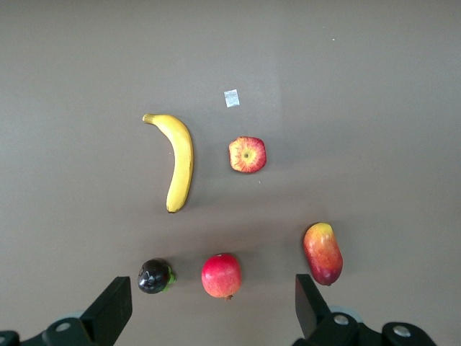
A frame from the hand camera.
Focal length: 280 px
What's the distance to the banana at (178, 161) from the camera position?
0.507 m
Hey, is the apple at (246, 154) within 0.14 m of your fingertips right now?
no
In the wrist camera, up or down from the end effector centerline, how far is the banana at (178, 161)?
up: 0.059 m
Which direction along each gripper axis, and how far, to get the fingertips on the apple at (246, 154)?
right: 0.033 m, up: 0.071 m, forward: 0.319 m
